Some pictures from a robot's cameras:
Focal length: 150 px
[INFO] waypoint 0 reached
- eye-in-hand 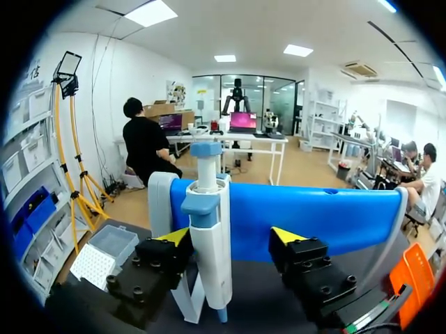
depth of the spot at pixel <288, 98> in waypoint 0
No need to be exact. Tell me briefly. 4.7 m.
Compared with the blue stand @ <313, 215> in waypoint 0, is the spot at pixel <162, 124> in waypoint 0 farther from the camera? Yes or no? yes
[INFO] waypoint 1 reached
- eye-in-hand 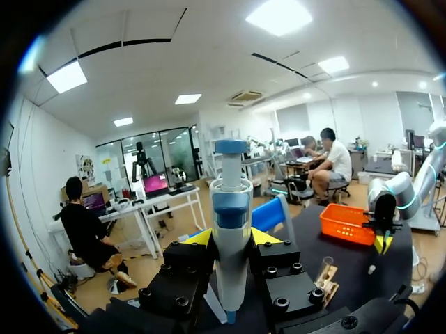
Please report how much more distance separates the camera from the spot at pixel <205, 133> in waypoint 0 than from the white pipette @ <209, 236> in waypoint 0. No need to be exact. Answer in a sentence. The gap is 1.5 m.
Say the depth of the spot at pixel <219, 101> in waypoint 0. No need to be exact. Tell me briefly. Roughly 5.0 m.
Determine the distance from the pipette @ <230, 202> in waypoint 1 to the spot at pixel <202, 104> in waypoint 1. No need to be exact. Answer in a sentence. It comes to 4.6 m.
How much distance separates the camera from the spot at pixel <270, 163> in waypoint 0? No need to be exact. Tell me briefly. 2.8 m from the camera.
